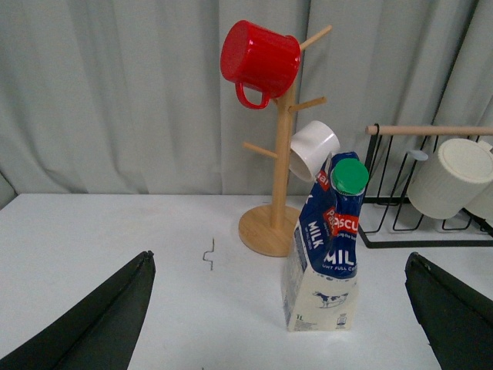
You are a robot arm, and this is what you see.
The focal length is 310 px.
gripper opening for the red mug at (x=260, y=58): 8.8 centimeters.
